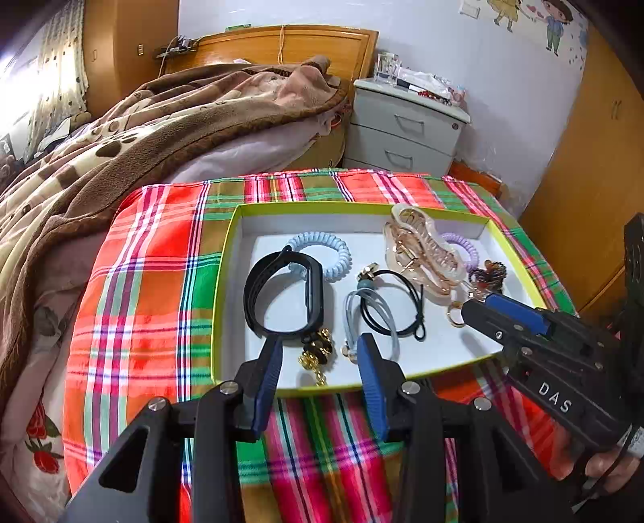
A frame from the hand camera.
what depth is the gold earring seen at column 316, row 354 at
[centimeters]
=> 14.6 centimeters
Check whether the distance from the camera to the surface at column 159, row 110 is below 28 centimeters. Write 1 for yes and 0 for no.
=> 0
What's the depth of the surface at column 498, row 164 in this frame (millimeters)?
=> 946 millimeters
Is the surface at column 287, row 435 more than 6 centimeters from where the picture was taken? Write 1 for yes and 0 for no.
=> 1
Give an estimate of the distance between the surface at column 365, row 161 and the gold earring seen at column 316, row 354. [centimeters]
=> 84.9 centimeters
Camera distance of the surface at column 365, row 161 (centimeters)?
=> 83.2 centimeters
